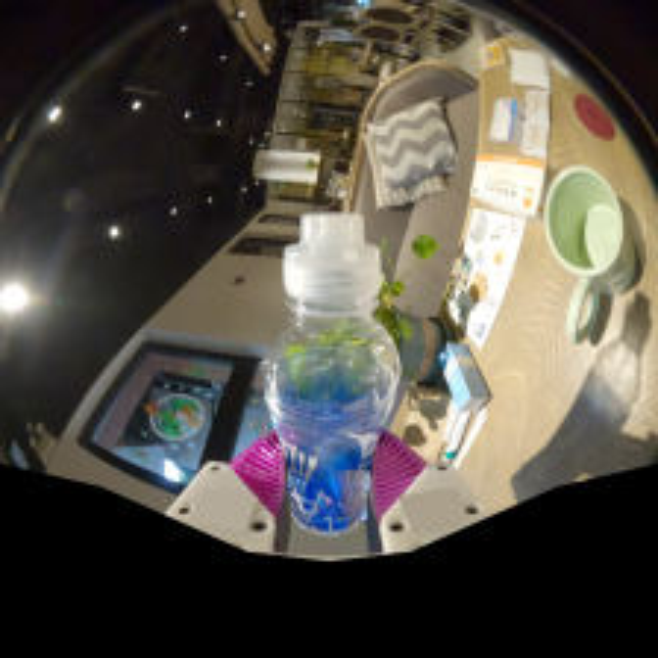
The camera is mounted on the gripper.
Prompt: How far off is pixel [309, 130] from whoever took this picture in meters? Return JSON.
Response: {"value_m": 4.48}

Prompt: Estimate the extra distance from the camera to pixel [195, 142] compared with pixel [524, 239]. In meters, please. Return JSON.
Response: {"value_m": 2.24}

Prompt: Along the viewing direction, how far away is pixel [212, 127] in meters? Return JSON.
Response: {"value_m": 2.63}

